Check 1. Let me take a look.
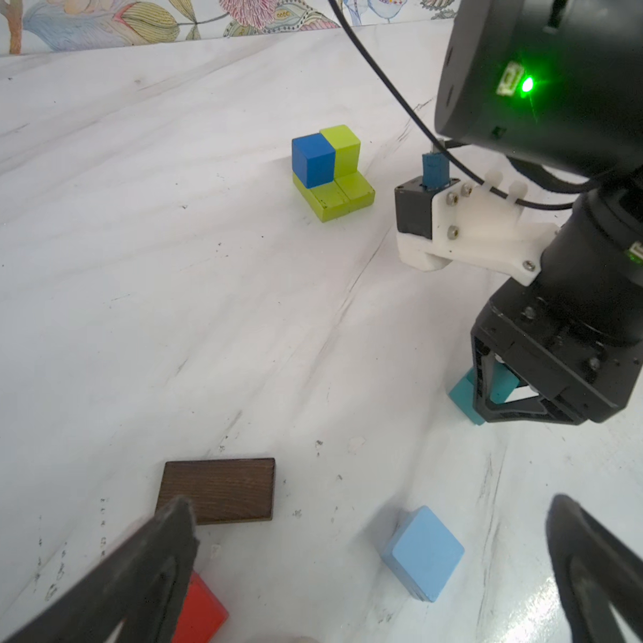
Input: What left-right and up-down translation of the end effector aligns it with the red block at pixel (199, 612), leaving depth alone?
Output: left: 81 mm; down: 108 mm
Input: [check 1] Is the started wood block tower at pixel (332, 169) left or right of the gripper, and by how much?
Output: left: 33 mm
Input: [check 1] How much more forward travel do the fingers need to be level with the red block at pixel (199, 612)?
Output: 33 mm
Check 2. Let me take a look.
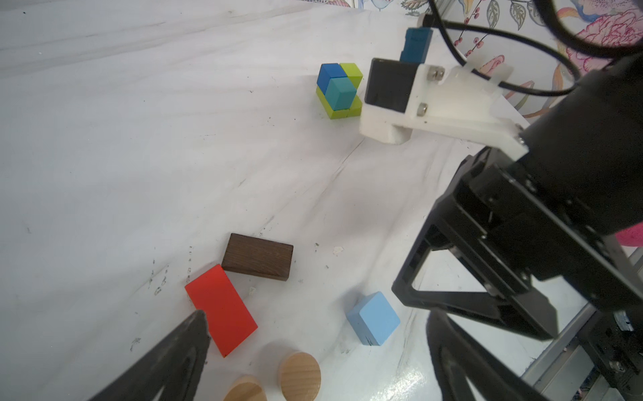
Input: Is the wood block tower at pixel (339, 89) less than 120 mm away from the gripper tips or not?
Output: no
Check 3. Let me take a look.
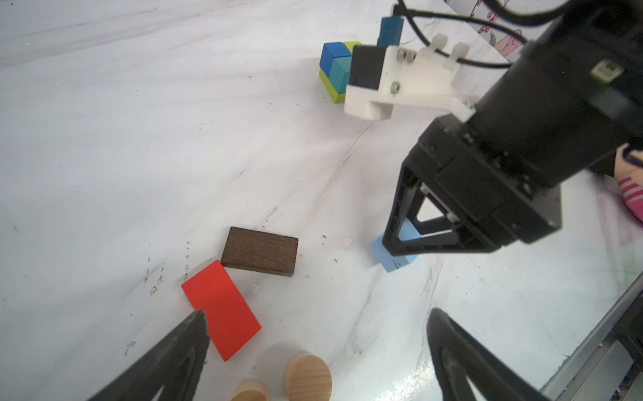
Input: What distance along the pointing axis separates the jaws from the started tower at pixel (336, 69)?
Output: 276 mm
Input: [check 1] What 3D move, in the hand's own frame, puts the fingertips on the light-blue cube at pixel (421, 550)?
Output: right: 27 mm; down: 100 mm; forward: 54 mm
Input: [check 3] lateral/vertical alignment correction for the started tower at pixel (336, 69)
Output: right: 28 mm; up: 93 mm
